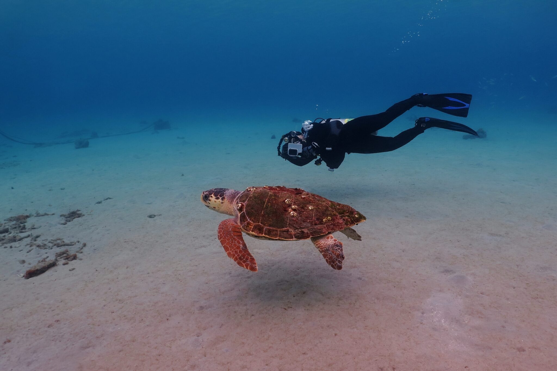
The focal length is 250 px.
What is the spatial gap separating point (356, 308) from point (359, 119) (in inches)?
207

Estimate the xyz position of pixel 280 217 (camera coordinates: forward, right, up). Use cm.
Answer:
(349, 3, -45)

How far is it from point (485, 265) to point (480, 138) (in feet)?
63.2

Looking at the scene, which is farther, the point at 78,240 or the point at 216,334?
the point at 78,240

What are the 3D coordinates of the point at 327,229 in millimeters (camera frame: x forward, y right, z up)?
(3361, 658, -589)

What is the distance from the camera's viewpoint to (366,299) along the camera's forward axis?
3.35 metres

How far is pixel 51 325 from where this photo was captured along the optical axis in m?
3.31

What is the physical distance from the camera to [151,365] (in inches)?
101

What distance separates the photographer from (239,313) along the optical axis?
3.25m

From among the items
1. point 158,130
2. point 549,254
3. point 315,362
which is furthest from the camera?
point 158,130

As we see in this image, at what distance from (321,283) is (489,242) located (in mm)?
3550

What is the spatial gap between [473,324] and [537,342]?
1.71ft

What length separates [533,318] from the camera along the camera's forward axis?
2.89 metres

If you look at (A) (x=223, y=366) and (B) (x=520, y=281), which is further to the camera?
(B) (x=520, y=281)

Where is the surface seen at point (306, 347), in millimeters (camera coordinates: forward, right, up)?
(2678, 297, -1740)

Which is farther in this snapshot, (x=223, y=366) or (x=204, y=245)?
(x=204, y=245)

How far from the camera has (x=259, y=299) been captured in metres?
3.48

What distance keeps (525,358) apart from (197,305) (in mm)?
3644

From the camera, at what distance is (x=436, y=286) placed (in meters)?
3.53

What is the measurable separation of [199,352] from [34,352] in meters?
1.98

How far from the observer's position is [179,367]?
2.52 m

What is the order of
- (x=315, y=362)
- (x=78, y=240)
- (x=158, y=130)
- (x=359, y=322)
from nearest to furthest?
(x=315, y=362) → (x=359, y=322) → (x=78, y=240) → (x=158, y=130)

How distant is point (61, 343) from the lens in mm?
2977
